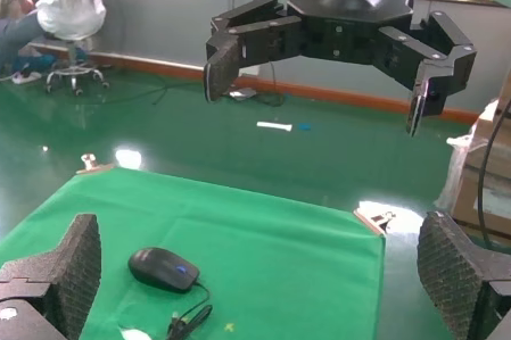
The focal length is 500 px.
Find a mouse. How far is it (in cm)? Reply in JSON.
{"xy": [163, 268], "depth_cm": 68.4}
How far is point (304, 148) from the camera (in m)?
2.593
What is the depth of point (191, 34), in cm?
314.7
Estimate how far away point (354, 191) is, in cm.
226.8
